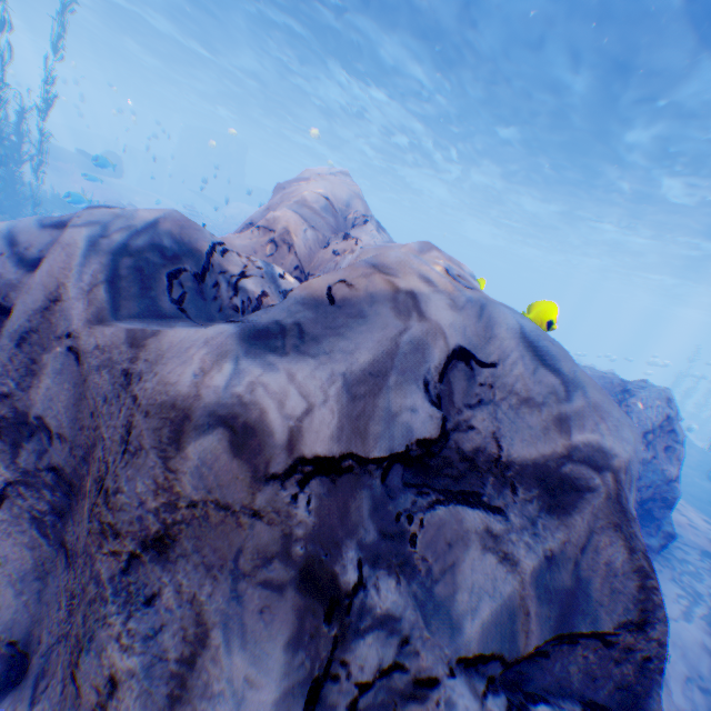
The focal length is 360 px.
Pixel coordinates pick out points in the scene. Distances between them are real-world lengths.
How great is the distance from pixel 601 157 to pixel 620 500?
896 inches

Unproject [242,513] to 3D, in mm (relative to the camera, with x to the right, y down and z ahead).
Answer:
(-491, 690, 1549)

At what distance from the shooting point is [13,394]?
237 cm

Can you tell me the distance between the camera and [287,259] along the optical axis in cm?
527

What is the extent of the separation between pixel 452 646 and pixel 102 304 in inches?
110

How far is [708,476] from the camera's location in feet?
45.4

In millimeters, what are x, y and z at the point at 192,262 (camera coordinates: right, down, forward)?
(-1307, -745, 2855)

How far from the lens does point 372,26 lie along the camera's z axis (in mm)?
14953

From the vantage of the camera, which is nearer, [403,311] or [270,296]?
[403,311]

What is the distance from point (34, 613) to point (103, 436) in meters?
1.24

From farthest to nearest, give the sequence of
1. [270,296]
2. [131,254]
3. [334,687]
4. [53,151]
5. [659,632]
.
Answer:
[53,151]
[270,296]
[131,254]
[659,632]
[334,687]

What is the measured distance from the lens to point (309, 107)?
90.7 feet

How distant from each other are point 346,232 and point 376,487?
4655 mm

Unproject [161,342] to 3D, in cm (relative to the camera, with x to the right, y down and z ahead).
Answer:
(-115, -8, 211)

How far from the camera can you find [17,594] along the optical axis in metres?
2.15

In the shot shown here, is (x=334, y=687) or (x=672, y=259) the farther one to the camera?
(x=672, y=259)

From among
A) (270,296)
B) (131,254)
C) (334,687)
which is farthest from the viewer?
(270,296)

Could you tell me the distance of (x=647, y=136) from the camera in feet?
50.1

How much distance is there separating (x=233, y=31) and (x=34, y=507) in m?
26.7

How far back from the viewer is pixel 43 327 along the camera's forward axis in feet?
7.99

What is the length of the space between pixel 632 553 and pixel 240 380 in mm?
2214

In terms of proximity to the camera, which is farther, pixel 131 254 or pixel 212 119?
pixel 212 119

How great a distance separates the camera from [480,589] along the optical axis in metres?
1.70
